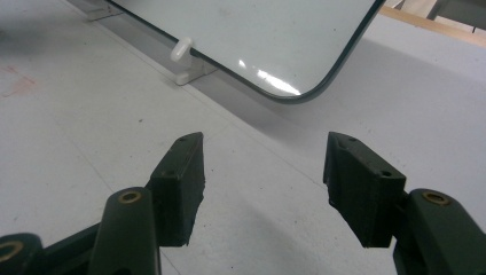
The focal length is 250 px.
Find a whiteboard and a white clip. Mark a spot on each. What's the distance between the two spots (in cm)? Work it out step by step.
Whiteboard: at (281, 42), depth ≈ 17.2 cm
White clip: at (200, 69), depth ≈ 22.4 cm
Gap across the image ≈ 6.5 cm
Depth gap = 22.4 − 17.2 = 5.2 cm
Straight-line distance = √(gap across the image² + depth gap²) = √(6.5² + 5.2²) = 8.3 cm
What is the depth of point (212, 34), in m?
0.196
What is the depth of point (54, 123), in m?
0.186
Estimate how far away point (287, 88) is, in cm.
16.7
